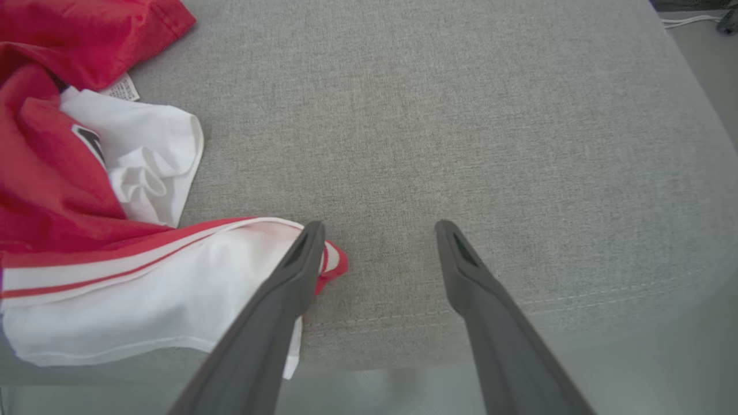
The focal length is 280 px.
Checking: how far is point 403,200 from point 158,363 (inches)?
7 in
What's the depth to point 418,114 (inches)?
6 in
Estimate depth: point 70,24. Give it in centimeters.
15 cm
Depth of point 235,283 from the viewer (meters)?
0.11 m
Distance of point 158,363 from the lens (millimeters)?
155 mm
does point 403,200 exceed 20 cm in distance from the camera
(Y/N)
N
